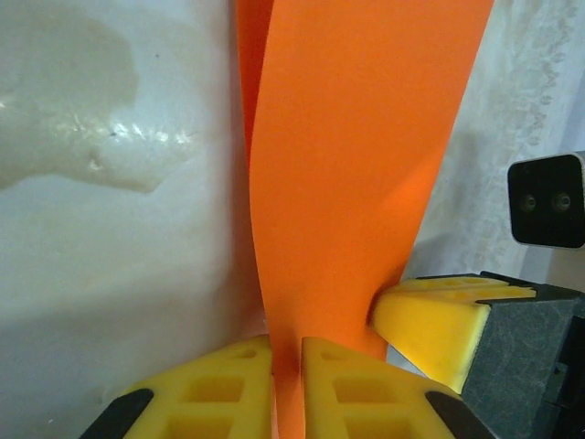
What's the camera's distance to point column 463, row 396 (millimetres)?
=> It's roughly 122mm from the lens.
What's the camera's distance to point column 164, row 61 (millimetres)?
=> It's roughly 60mm from the lens.
What's the camera's distance to point column 166, row 183 (millimetres)?
=> It's roughly 66mm from the lens.
What's the camera's distance to point column 217, row 295 (millimetres)?
=> It's roughly 83mm from the lens.
What's the camera's distance to point column 578, row 196 (millimetres)?
=> It's roughly 151mm from the lens.
What's the camera's distance to point column 135, row 290 (millimetres)?
=> It's roughly 67mm from the lens.
Not the pixel distance, the real one: how far is point column 164, row 61 from point column 578, row 196 (millimetres)?
=> ~172mm
